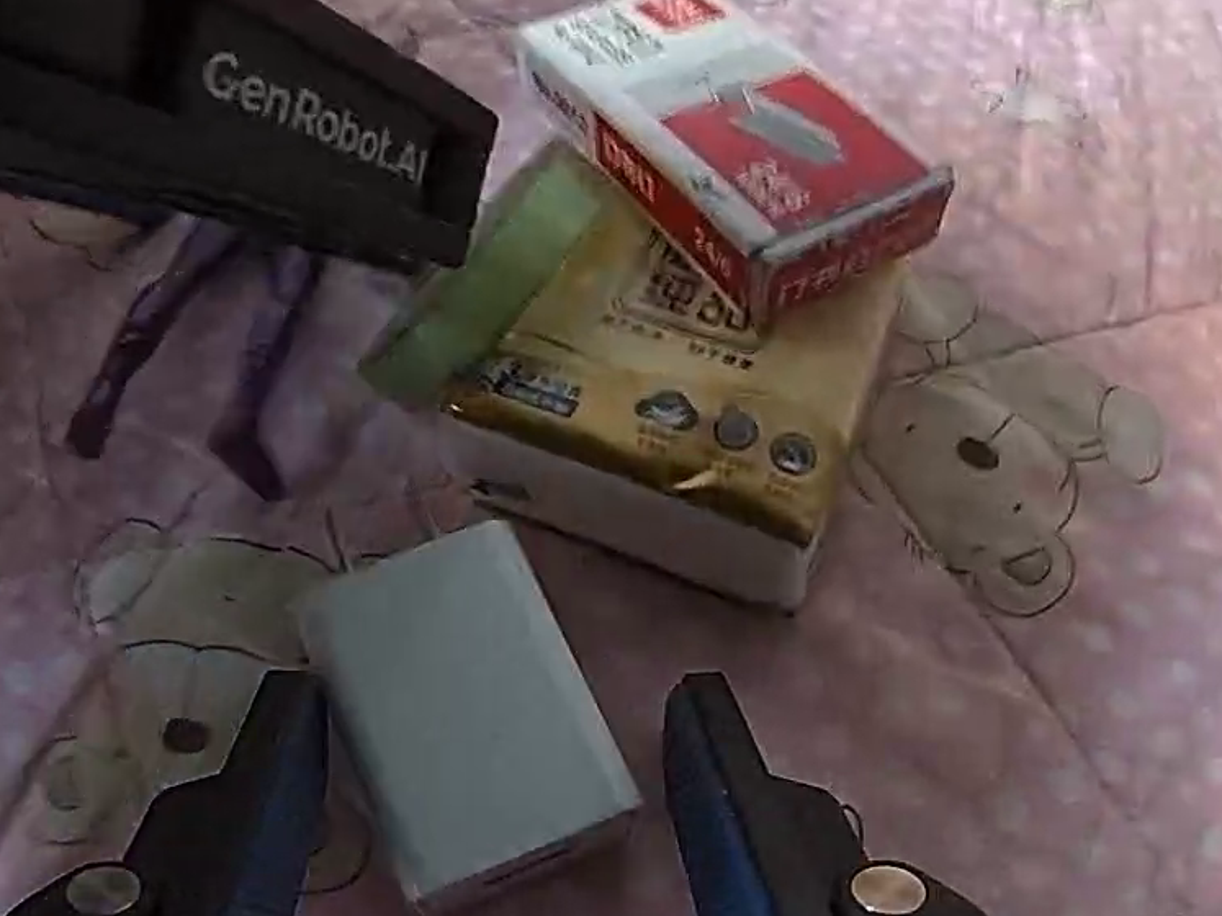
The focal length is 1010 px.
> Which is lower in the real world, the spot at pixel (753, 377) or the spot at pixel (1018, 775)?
spot at pixel (1018, 775)
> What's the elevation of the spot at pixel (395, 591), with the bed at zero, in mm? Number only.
20
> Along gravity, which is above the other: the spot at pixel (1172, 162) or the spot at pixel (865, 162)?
spot at pixel (865, 162)
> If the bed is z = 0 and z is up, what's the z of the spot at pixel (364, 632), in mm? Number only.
20
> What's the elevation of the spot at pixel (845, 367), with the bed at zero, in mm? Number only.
25
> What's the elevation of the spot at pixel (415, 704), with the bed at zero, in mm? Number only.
19
